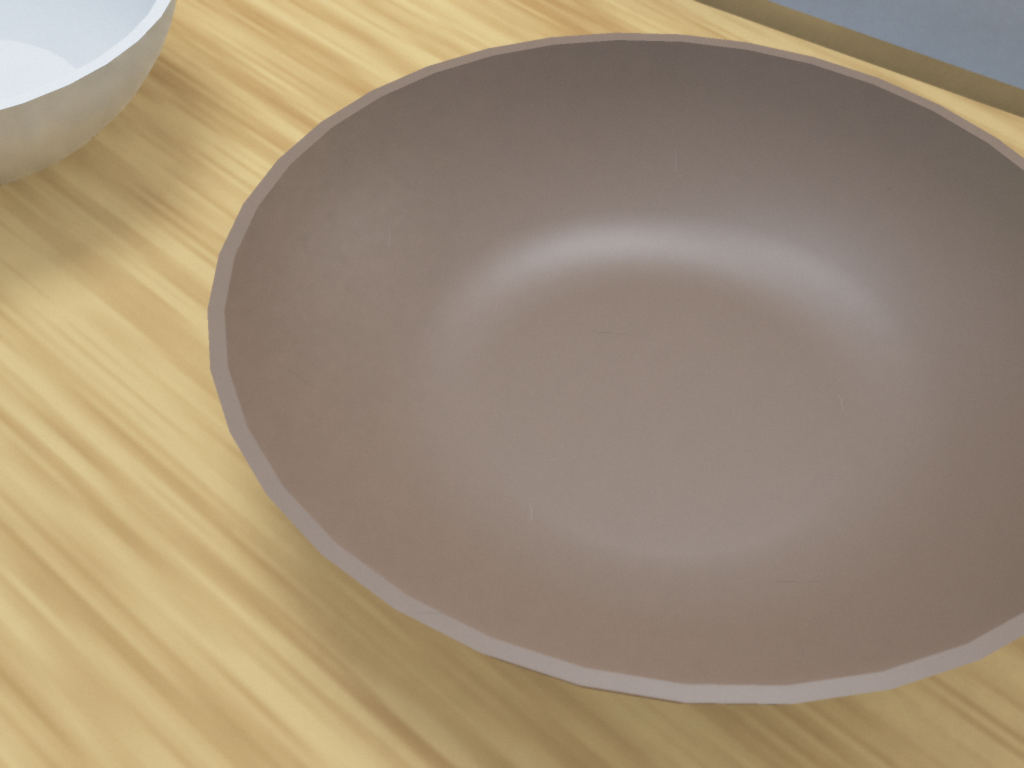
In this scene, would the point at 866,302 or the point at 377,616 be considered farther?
the point at 866,302

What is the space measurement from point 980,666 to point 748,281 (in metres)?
0.10

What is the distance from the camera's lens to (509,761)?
22.9cm

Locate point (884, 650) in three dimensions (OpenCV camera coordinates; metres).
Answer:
(0.059, 0.042, 0.221)

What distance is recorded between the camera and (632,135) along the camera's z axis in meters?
0.32

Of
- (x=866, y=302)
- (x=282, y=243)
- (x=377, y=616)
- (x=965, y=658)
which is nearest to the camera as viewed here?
(x=965, y=658)

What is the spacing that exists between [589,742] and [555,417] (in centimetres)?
6.9

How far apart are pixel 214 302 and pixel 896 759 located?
141 millimetres

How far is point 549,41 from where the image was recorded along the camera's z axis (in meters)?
0.31

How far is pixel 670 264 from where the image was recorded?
0.31m

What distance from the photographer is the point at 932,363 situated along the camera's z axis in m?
0.28

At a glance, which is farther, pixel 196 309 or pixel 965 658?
pixel 196 309

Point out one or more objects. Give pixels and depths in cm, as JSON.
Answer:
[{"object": "bowl", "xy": [647, 365], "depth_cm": 28.7}]

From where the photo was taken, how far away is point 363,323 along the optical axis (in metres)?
0.28

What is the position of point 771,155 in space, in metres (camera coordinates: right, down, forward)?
(0.058, -0.051, 0.313)

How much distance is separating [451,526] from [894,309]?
0.11 m

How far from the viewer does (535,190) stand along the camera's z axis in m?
0.31

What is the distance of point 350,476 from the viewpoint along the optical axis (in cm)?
25.0
